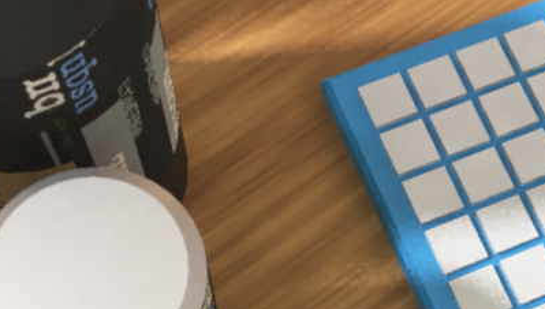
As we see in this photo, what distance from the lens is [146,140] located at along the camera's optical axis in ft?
1.121

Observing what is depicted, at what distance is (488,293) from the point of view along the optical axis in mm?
384

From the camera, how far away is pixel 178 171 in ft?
1.293

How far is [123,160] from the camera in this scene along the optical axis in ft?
1.106

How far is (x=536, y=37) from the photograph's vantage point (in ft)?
1.376

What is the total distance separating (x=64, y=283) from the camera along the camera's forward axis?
26.6 cm

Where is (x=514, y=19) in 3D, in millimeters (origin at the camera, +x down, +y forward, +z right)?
(-49, 426, 88)

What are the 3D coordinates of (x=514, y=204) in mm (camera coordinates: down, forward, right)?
(17, 396, 82)

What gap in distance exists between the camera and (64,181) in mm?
275

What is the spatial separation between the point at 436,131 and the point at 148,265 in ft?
0.548

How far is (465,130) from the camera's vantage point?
406mm

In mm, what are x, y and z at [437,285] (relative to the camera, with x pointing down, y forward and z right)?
(43, 388, 55)

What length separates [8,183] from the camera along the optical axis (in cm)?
32.4
